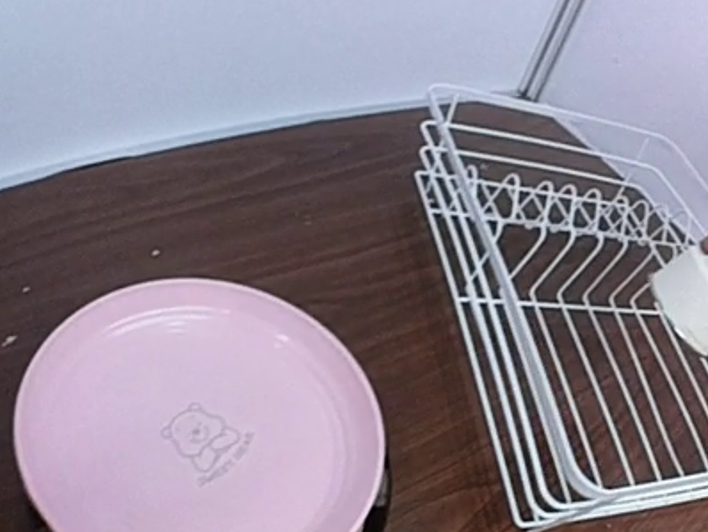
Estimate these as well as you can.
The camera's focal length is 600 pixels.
In terms of distance from the camera, does the spot at (383, 209) exceed the spot at (168, 362)?
Yes
Give the range difference of the spot at (598, 95) relative to the spot at (47, 379). (Unit: mm)
537
Is it more than 790 millimetres from the camera to the spot at (273, 426)?
No
